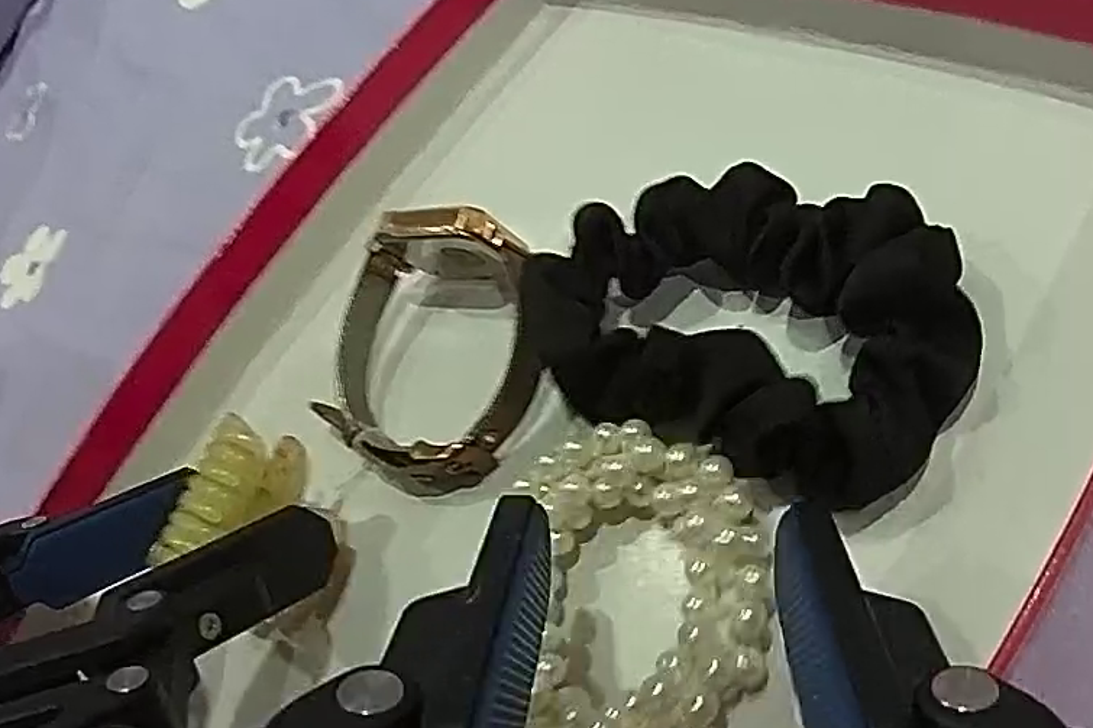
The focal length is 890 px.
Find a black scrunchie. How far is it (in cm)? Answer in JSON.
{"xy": [862, 316], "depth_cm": 14.4}
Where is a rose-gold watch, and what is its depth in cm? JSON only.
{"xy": [442, 243], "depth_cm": 19.7}
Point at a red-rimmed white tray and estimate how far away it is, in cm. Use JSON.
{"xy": [920, 128], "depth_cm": 18.1}
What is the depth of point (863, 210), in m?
0.15
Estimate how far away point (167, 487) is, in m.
0.18
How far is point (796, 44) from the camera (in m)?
0.21
